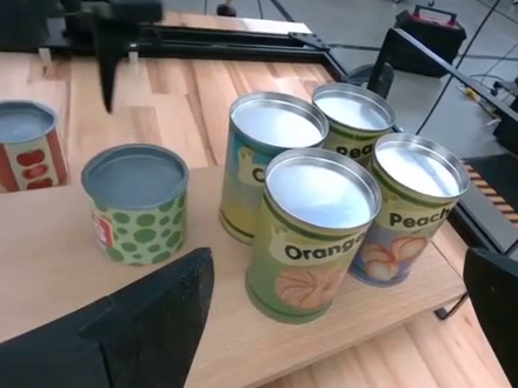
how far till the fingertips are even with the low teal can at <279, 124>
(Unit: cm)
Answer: 16.5
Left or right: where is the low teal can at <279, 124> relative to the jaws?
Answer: left
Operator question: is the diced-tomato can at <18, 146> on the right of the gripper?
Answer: No
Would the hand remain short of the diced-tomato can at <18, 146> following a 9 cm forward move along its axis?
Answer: Yes
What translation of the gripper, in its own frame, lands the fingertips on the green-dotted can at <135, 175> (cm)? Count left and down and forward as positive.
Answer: [12.8, 2.2, 14.8]
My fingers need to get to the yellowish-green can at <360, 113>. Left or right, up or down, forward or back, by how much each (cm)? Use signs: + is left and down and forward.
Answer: [-2.9, -1.1, 20.7]
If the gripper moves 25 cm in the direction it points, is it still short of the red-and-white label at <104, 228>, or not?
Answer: No
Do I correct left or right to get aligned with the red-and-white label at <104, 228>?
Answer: left
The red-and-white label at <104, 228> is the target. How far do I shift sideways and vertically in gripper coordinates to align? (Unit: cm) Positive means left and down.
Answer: [14.4, 5.1]
